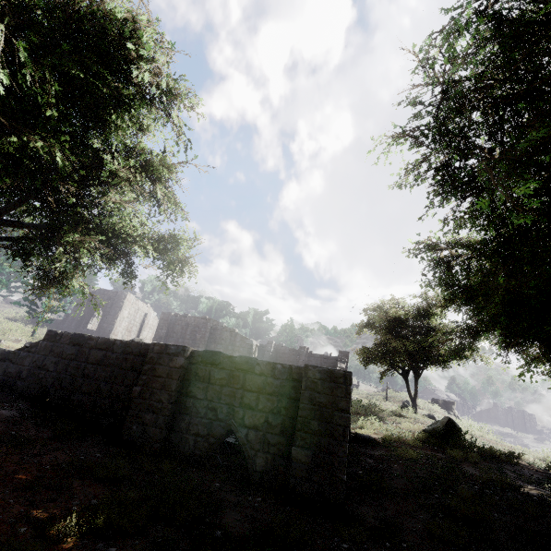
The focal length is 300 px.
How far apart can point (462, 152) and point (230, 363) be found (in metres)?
7.69

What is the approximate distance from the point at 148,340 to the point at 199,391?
3479cm

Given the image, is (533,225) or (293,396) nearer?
(533,225)

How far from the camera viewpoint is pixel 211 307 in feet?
242

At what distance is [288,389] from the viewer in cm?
835

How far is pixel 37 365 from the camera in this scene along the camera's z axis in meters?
10.4

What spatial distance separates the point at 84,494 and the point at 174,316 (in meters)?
28.5

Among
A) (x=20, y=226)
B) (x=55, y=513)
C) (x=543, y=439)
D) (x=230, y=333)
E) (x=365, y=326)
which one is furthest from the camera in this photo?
(x=543, y=439)

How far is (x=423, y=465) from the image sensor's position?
385 inches

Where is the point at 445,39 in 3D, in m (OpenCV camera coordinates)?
(1.73, -2.40, 3.03)

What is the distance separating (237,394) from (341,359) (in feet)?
87.6

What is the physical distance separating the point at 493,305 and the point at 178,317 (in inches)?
1238

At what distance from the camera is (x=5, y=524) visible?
14.0 ft

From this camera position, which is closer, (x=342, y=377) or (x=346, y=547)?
(x=346, y=547)

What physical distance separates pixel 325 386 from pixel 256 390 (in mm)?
2037

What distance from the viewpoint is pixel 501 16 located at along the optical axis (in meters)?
3.11

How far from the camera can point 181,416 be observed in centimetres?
866

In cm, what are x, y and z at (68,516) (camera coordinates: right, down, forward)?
(-329, 383, 466)

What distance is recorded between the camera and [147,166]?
311 inches

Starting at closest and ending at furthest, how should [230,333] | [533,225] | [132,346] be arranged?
[533,225] < [132,346] < [230,333]

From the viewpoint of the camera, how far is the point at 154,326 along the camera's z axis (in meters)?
41.0

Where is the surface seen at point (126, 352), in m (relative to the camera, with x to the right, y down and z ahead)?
(-5.01, 2.60, 9.91)

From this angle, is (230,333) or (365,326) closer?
(365,326)
